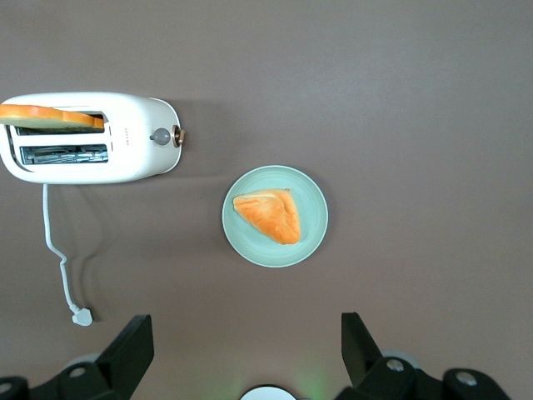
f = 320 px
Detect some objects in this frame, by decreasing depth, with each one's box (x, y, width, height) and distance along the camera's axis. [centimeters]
- light green plate: [222, 165, 106, 103], 62.9 cm
- bread slice: [233, 188, 68, 56], 57.7 cm
- white toaster: [0, 92, 184, 92], 44.6 cm
- bread slice: [0, 104, 104, 28], 37.0 cm

